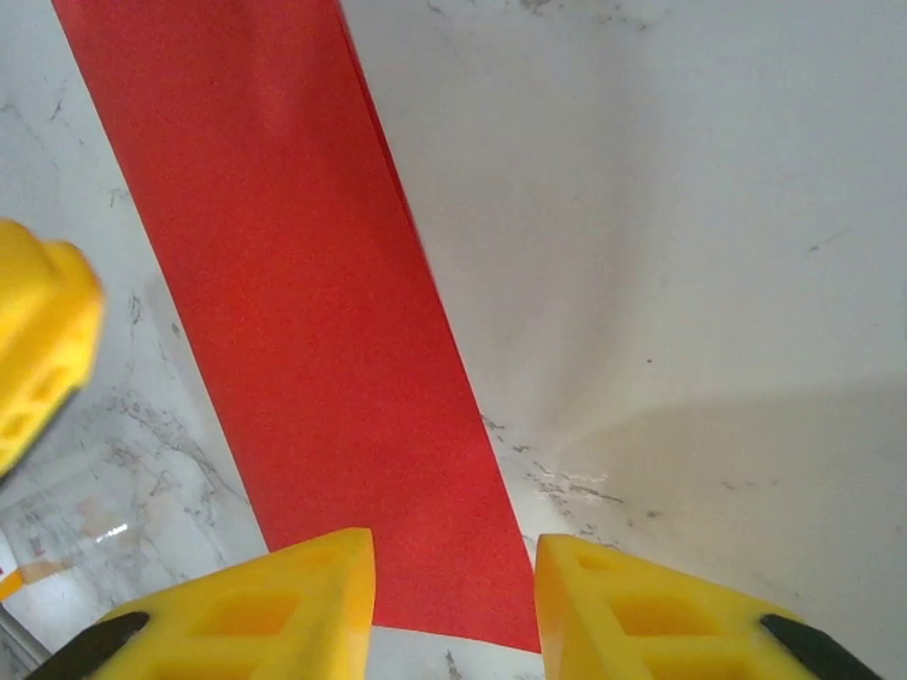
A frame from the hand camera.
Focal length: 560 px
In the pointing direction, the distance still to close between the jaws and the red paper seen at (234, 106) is 7.2 cm.
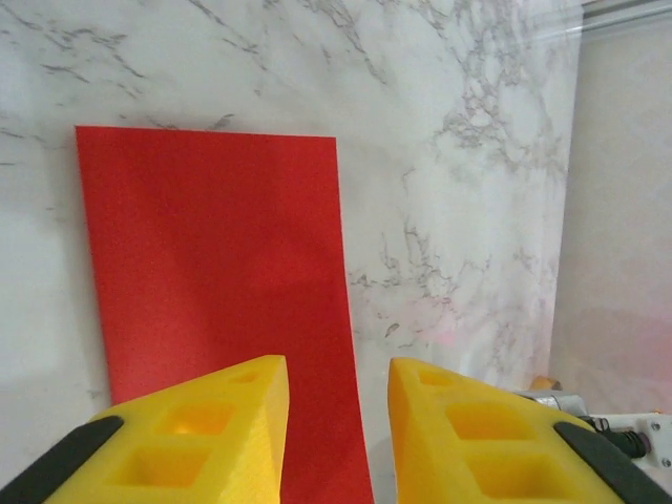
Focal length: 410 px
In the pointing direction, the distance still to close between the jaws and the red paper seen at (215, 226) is 5.9 cm.
